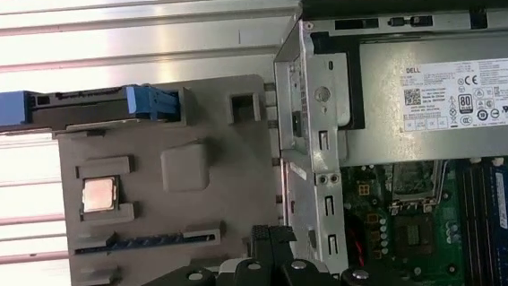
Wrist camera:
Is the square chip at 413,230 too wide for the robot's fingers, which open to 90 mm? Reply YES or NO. NO
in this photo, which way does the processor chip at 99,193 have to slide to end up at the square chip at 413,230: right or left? right
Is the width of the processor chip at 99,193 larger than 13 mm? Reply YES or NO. YES
